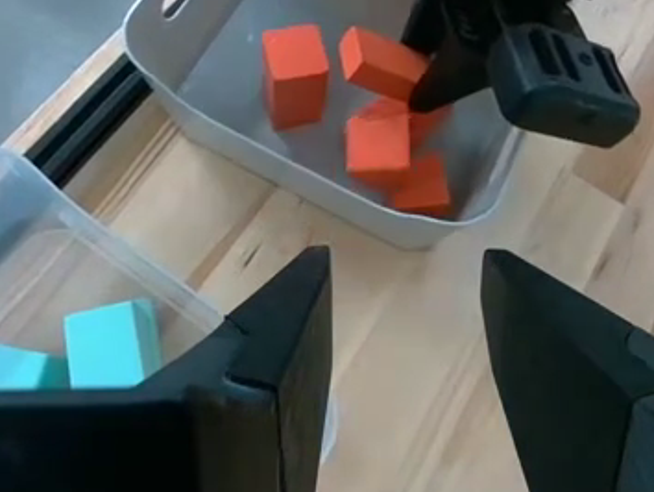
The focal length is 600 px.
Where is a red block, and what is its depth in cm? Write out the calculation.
Location: (294, 49)
Edge pixels: (264, 78), (327, 75)
Size in pixels = √((327 - 264)² + (78 - 75)²) = 63 px
Real size ≈ 3.2 cm
Depth = focal length · real size / size in pixels = 600 · 3.2 / 63 = 30.5 cm
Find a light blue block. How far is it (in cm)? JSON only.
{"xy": [113, 339], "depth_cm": 25.7}
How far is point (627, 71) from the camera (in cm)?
40.0
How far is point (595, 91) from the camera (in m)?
0.231
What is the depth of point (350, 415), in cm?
30.2
